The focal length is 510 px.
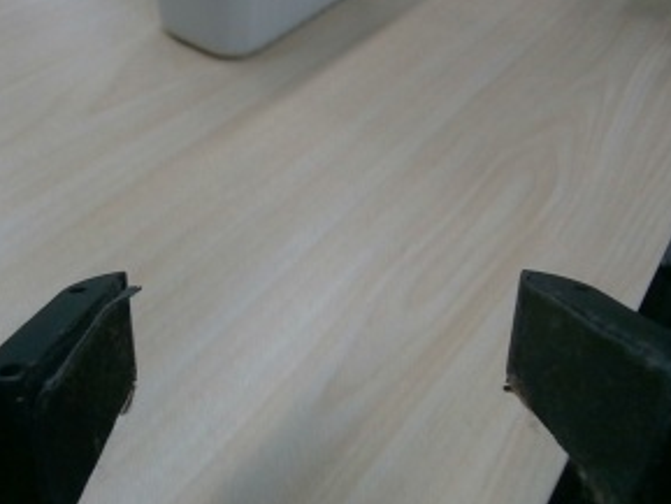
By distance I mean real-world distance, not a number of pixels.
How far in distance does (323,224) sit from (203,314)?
6.4 cm

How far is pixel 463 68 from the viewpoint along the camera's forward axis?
30.2cm

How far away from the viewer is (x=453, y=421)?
16.1 centimetres

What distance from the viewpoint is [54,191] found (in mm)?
198

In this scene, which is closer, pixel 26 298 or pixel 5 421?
pixel 5 421

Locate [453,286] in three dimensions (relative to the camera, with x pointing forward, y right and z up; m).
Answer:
(0.196, 0.044, -0.013)

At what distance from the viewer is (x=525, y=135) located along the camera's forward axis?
266mm

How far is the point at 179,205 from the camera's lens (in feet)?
0.666

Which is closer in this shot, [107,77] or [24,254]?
[24,254]

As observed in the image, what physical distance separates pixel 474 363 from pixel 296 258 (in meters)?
0.074

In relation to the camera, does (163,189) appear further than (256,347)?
Yes

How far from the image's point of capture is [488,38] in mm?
329

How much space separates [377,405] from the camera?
16.0 cm

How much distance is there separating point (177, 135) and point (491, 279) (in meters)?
0.151

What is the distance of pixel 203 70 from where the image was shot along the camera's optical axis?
268 millimetres

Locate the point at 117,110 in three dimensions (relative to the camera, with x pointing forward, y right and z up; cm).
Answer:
(23.7, -10.6, 6.9)

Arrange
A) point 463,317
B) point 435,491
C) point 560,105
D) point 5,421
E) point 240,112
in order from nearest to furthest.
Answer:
point 5,421, point 435,491, point 463,317, point 240,112, point 560,105

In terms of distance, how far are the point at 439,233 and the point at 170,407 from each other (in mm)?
125

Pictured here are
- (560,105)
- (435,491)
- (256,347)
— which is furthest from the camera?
(560,105)

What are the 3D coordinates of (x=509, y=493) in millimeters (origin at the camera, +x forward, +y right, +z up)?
(149, 50, -70)

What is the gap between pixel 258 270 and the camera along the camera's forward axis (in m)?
0.187

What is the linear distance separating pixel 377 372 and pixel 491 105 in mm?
177

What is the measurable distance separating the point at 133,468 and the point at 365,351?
81 millimetres
